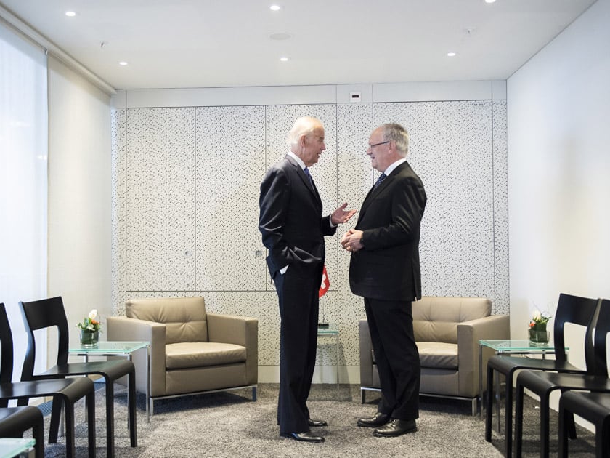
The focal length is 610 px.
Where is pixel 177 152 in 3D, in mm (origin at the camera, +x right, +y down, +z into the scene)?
(-1266, -761, 5999)

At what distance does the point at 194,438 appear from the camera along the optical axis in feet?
12.7

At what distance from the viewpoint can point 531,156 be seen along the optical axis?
519 centimetres

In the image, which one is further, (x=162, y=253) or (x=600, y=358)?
(x=162, y=253)

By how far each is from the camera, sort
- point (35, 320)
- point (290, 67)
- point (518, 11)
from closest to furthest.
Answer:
point (35, 320) < point (518, 11) < point (290, 67)

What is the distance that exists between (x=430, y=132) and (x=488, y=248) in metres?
1.24

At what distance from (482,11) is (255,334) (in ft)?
9.81

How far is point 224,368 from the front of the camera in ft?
15.7

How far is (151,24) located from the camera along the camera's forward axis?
4.34m

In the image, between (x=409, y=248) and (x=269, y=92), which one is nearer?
(x=409, y=248)

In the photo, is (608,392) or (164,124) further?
(164,124)

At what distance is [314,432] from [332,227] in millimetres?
1328

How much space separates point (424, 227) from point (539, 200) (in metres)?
1.20

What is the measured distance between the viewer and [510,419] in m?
3.44

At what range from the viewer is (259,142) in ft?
19.7

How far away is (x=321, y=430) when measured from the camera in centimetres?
398

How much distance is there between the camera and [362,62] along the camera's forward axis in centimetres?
528

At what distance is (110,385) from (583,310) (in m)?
2.73

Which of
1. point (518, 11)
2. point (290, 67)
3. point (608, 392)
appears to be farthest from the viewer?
point (290, 67)

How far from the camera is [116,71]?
17.9 feet

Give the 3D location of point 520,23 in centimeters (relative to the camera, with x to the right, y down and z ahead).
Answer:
(155, -148, 441)

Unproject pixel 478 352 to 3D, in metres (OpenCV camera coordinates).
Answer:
(1.28, 0.91, 4.51)

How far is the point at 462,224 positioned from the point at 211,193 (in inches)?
96.5
